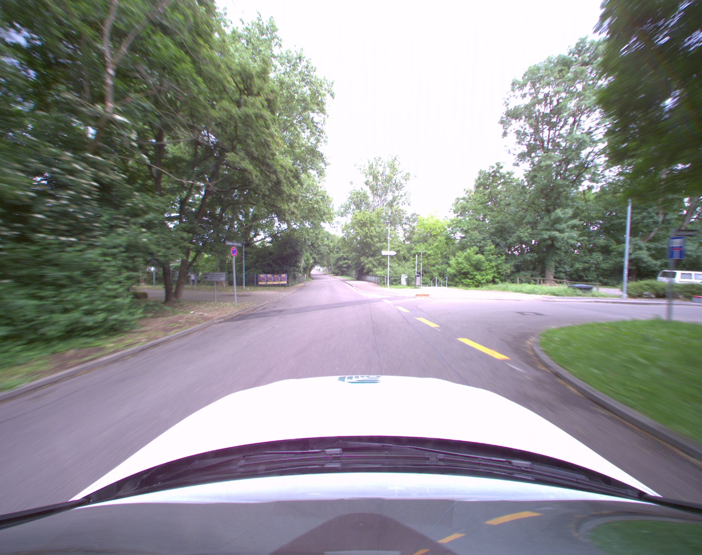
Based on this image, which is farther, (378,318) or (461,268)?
(461,268)

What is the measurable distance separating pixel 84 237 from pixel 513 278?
3173 centimetres

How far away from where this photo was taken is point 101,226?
6.89m

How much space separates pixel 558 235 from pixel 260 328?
2823cm

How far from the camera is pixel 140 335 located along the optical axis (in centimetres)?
631

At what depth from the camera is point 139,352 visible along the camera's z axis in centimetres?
531

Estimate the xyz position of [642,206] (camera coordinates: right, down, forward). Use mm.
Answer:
(6518, -1555, 5973)

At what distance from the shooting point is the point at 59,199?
21.6ft

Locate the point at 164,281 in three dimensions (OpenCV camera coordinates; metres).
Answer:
(-8.28, 0.23, 11.34)

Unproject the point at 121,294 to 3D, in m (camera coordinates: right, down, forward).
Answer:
(-6.01, 0.47, 6.73)

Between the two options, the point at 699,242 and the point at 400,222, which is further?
the point at 400,222

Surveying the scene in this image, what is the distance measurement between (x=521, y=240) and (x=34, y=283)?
3344 centimetres

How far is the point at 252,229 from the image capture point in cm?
3121

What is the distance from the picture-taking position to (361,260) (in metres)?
41.9

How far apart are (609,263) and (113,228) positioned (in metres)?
36.8

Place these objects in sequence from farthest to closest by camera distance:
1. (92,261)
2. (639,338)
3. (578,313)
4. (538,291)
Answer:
(538,291) → (578,313) → (92,261) → (639,338)

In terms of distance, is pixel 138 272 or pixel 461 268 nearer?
pixel 138 272

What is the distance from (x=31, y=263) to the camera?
6.04 m

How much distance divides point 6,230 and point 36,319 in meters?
2.30

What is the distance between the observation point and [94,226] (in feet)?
22.0

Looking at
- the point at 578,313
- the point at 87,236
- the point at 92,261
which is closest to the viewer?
the point at 92,261

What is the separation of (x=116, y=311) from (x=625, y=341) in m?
11.3

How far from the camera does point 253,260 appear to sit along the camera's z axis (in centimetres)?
2719
